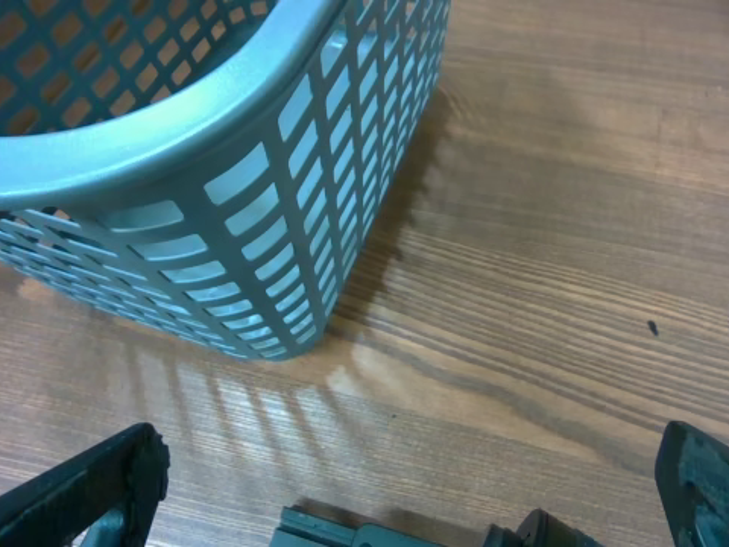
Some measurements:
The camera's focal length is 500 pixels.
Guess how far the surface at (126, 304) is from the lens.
12.2 inches.
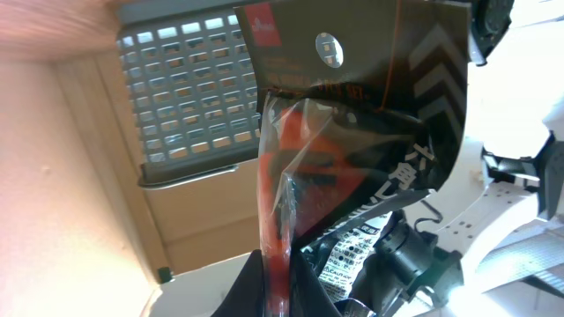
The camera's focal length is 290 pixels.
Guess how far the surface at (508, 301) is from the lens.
91.1 inches.
